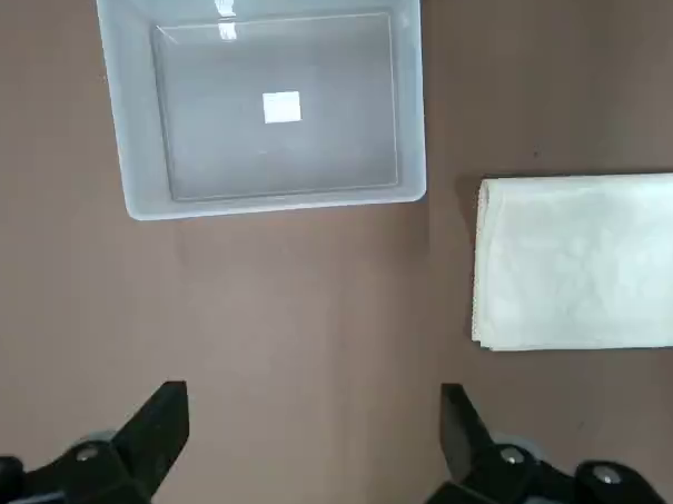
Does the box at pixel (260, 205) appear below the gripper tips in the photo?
no

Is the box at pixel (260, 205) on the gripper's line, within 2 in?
no

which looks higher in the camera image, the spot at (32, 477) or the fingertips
the fingertips

